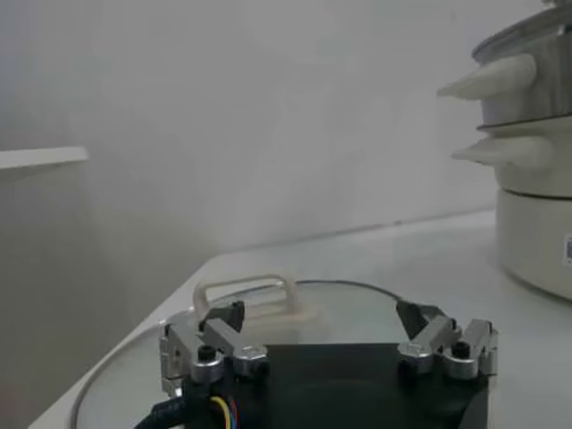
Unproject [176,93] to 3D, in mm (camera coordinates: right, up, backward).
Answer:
(-190, 209, -674)

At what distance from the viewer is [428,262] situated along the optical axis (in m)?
0.452

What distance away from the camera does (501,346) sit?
0.851 feet

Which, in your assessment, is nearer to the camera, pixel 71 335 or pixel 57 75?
pixel 57 75

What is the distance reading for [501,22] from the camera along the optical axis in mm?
585

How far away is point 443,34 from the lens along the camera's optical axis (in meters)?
0.599

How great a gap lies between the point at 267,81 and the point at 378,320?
461 millimetres

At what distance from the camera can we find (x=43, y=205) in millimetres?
752

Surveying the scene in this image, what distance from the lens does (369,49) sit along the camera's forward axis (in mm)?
619

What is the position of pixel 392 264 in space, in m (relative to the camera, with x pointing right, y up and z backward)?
(0.134, -0.063, -0.479)

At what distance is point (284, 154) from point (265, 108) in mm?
84

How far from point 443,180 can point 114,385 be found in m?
0.561

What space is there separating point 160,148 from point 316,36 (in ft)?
1.092

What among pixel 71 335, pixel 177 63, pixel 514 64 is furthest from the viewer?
pixel 71 335

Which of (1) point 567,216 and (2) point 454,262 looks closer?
(1) point 567,216

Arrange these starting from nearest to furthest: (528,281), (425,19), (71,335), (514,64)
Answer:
(514,64) → (528,281) → (425,19) → (71,335)

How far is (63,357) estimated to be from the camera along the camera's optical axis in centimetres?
82.4

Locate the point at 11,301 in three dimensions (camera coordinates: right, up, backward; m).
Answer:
(-0.570, -0.180, -0.809)

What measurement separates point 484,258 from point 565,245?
159 mm

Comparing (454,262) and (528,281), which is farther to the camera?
(454,262)

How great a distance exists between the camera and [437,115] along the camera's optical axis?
0.625 m

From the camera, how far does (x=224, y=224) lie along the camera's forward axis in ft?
2.335

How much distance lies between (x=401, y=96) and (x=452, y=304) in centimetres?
40.3
